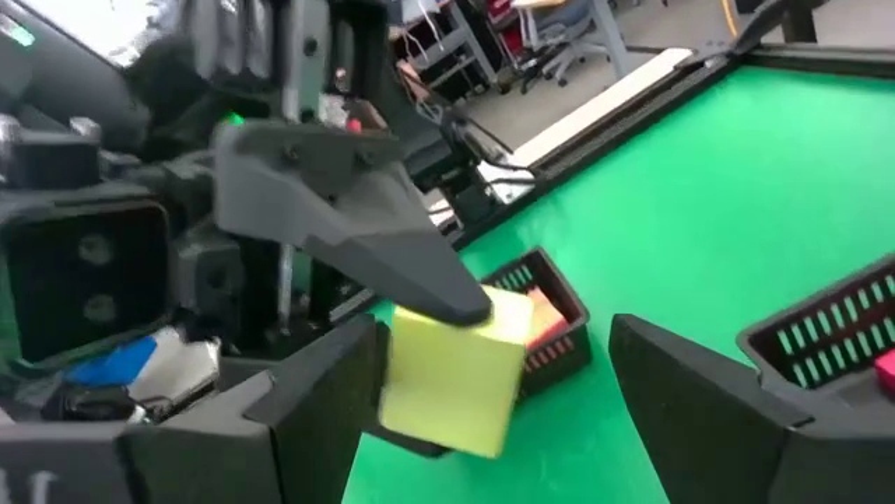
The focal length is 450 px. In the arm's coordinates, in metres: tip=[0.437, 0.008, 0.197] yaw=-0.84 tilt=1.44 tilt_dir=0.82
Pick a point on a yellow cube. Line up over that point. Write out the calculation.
Yellow cube: at (455, 367)
Where the gripper would land: (494, 333)
Error right in the picture ≈ -0.007 m
Error up in the picture ≈ -0.012 m
Picture right, in the arm's axes = (cos(yaw), sin(yaw)) = (cos(-0.84), sin(-0.84)) = (0.667, -0.745)
Picture up, in the arm's axes = (-sin(yaw), cos(yaw)) = (0.745, 0.667)
Move = error right × picture right + error up × picture up = -0.007 × (0.667, -0.745) + (-0.012) × (0.745, 0.667) = (-0.014, -0.003) m
Goal = tip + move = (0.437, 0.008) + (-0.014, -0.003) = (0.423, 0.005) m
Distance to move = √((-0.014)² + (-0.003)²) = 0.014 m
Lined up already (within 0.02 m)? 0.014 < 0.02, so yes
